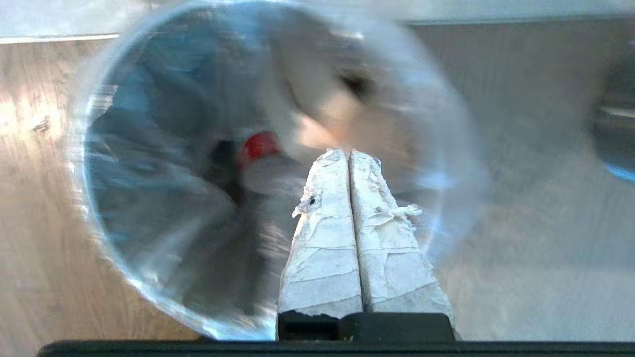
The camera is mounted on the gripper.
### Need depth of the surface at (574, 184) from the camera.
The camera is 0.473 meters from the surface at (574, 184).

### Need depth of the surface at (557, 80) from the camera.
The camera is 0.440 meters from the surface at (557, 80).

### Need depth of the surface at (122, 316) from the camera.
The camera is 0.621 meters from the surface at (122, 316).

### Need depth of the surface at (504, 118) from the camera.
The camera is 0.458 meters from the surface at (504, 118).

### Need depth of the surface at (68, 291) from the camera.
The camera is 0.614 meters from the surface at (68, 291).

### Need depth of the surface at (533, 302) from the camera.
The camera is 0.532 meters from the surface at (533, 302).

